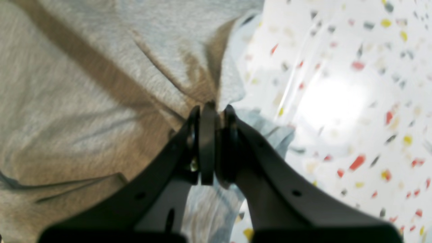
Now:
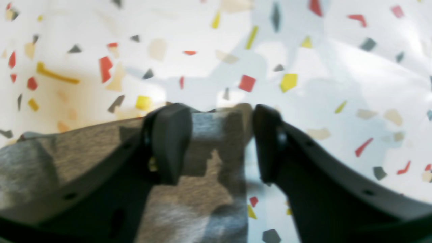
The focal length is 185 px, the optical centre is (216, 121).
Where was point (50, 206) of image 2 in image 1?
on the gripper
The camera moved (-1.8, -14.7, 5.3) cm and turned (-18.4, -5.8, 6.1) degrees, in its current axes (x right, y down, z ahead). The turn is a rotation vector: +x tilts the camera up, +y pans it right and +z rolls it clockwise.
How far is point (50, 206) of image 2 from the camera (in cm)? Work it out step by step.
Match in image 1: it moves with the camera, so can't triangulate
Depth by eye ≈ 4.9 cm
